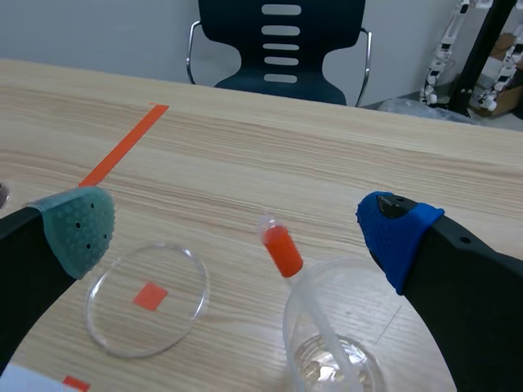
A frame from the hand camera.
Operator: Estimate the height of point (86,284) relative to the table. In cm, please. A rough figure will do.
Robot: 0 centimeters
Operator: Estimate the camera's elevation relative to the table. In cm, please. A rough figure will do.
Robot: 24 centimeters
